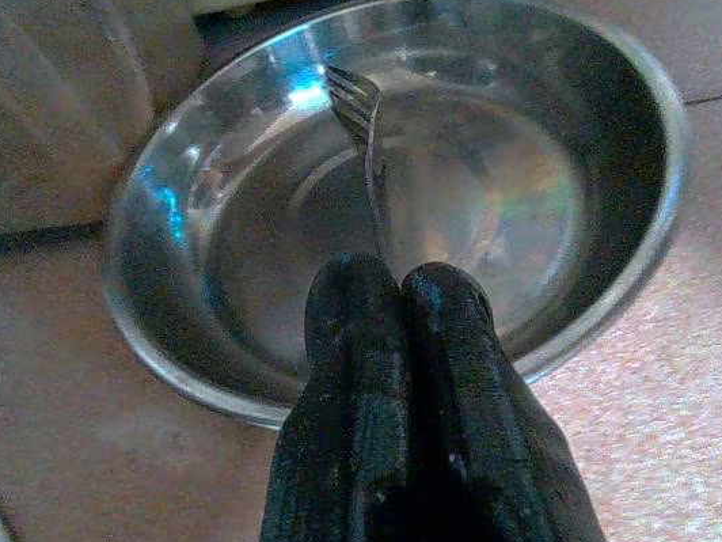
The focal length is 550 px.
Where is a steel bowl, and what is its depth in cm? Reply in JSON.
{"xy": [578, 166], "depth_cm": 17.3}
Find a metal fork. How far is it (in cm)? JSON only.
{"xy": [358, 125], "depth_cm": 20.5}
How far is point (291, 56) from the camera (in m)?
0.21
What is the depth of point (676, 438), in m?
0.12
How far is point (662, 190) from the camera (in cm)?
13.0
